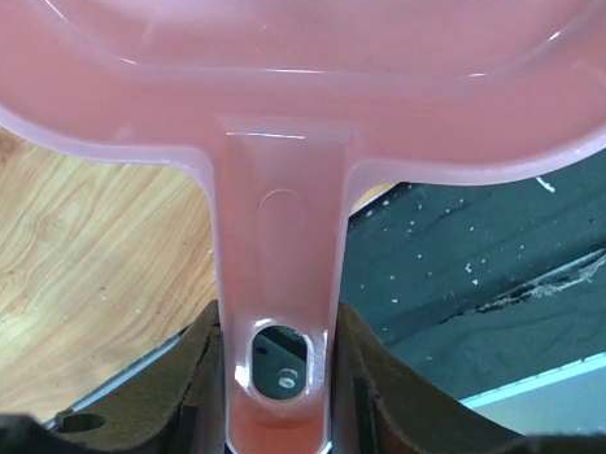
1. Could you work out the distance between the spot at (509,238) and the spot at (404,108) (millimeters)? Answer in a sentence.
The estimated distance from the spot at (404,108) to the spot at (509,238) is 108 mm.
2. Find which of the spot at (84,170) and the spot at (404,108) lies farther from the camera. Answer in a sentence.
Depth comparison of the spot at (84,170) and the spot at (404,108): the farther is the spot at (84,170).
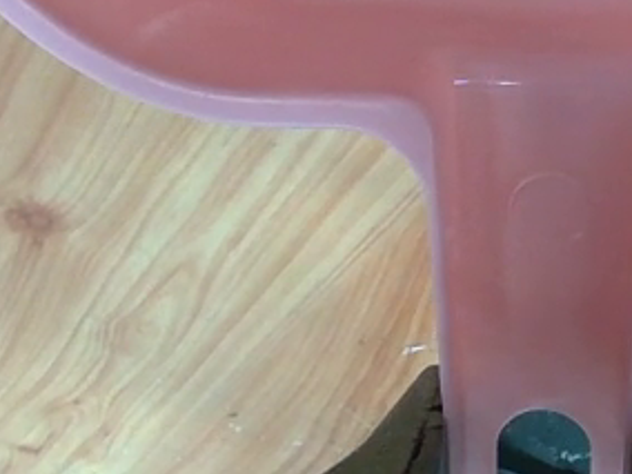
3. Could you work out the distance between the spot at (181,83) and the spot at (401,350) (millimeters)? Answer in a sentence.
The estimated distance from the spot at (401,350) to the spot at (181,83) is 148 mm.
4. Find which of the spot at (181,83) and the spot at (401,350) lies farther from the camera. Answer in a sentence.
Depth comparison of the spot at (181,83) and the spot at (401,350): the farther is the spot at (401,350).
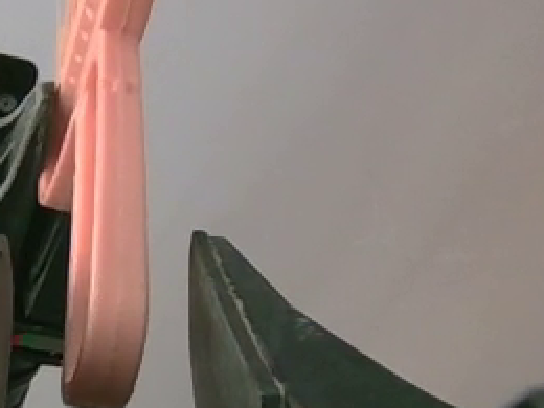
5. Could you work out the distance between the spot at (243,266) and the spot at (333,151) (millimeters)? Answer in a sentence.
The estimated distance from the spot at (333,151) to the spot at (243,266) is 644 mm.
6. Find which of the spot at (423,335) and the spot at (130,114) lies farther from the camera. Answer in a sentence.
Depth comparison of the spot at (423,335) and the spot at (130,114): the farther is the spot at (423,335).
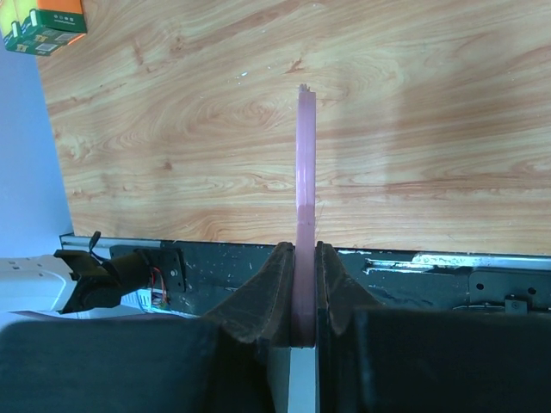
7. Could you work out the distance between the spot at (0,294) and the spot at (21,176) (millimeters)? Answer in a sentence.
The estimated distance from the spot at (21,176) to the spot at (0,294) is 412 mm.
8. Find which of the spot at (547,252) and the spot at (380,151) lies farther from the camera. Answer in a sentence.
Depth comparison of the spot at (547,252) and the spot at (380,151): the farther is the spot at (380,151).
